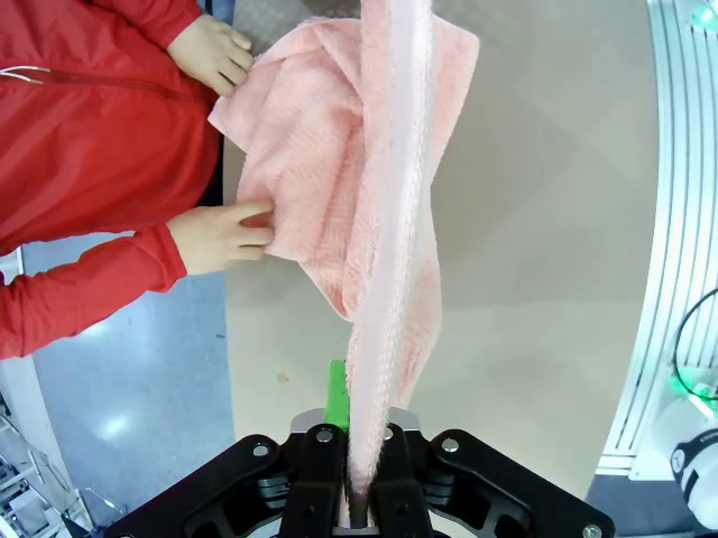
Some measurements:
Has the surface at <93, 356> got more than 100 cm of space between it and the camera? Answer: yes
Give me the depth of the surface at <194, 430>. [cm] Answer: 195.7 cm
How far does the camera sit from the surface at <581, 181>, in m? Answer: 0.430 m
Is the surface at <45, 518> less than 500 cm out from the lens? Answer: yes
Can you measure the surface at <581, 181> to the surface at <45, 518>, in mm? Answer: 4567 mm
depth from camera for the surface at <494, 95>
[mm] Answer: 444 mm
